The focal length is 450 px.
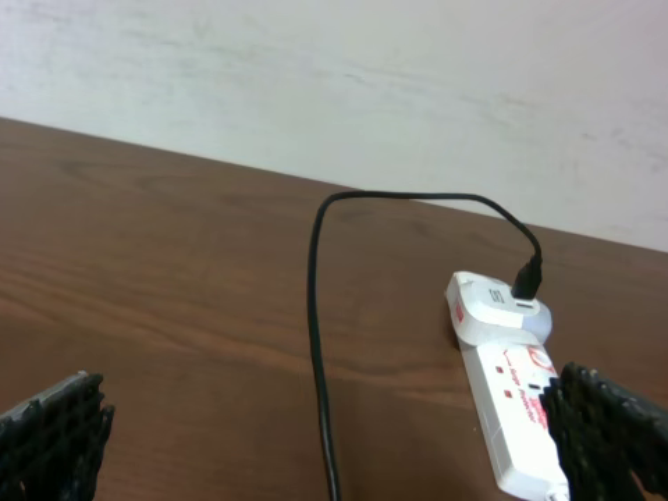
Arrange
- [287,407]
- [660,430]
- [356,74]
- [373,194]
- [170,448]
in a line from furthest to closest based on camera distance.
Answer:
[373,194] → [356,74] → [287,407] → [170,448] → [660,430]

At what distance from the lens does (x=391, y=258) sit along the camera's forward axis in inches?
18.75

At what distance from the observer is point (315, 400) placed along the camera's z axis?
0.30 meters

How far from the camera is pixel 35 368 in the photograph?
28.2 centimetres

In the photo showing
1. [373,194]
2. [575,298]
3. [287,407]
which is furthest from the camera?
[373,194]

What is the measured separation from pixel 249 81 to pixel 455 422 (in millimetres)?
458

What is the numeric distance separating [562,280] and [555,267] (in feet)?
0.09

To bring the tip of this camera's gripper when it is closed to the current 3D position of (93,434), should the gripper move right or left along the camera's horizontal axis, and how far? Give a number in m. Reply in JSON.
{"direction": "left", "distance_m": 0.044}

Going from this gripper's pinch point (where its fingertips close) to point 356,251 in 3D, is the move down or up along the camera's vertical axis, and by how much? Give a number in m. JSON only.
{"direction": "up", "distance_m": 0.034}

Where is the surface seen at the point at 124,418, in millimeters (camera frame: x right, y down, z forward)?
(-125, 100, 264)

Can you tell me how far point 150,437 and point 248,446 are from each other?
56 mm

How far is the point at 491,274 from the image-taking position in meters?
0.48

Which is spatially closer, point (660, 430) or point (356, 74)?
point (660, 430)

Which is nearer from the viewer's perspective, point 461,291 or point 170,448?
point 170,448

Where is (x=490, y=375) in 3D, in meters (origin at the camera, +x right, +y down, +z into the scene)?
(0.111, 0.088, 0.324)

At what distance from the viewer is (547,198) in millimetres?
618

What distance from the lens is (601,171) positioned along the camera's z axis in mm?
596

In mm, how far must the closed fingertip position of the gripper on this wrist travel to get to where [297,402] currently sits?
214

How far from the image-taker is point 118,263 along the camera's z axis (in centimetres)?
38.8

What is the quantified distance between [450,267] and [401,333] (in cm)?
13.3

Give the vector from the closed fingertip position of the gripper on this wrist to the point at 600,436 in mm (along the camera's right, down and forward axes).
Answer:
(51, -2, -14)

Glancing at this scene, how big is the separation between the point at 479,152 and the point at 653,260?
0.26 meters

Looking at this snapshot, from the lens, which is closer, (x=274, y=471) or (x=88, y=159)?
(x=274, y=471)

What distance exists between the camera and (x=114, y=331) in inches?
12.63

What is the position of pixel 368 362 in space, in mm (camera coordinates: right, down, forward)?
(25, 84, 341)

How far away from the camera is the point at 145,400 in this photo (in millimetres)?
277

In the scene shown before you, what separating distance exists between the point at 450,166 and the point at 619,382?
1.077 ft
